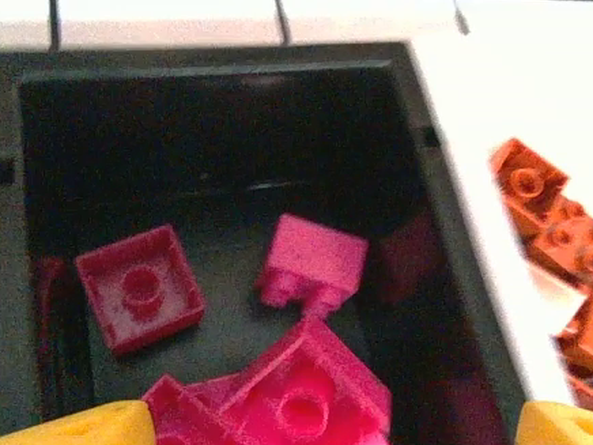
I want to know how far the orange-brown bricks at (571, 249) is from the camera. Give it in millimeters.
217 millimeters from the camera.
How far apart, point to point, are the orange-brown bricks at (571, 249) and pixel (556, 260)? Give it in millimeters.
The distance is about 10 millimeters.
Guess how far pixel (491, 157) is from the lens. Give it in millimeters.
That's 226 millimeters.
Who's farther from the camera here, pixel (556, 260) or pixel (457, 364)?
I'd go with pixel (556, 260).
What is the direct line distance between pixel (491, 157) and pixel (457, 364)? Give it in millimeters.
About 113 millimeters apart.
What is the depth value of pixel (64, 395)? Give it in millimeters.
It's roughly 134 millimeters from the lens.
